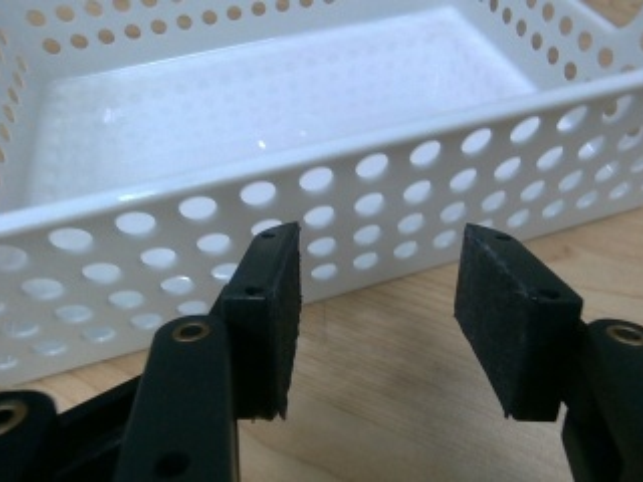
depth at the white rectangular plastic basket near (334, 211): 11 centimetres
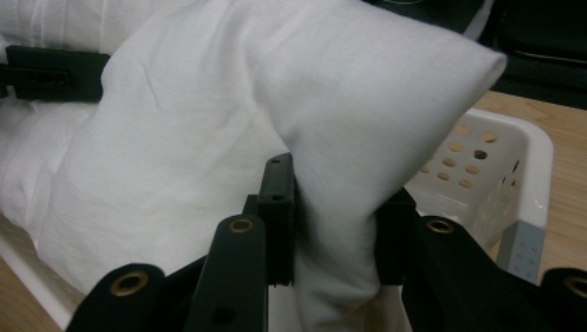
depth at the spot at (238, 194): 11 centimetres
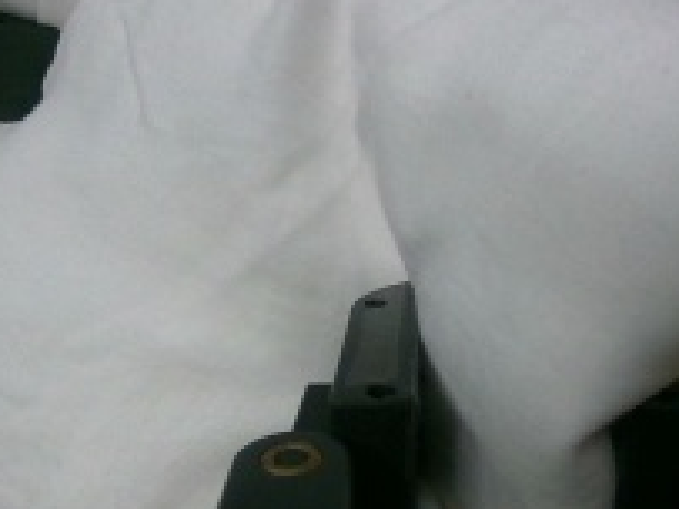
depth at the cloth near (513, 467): 7 centimetres
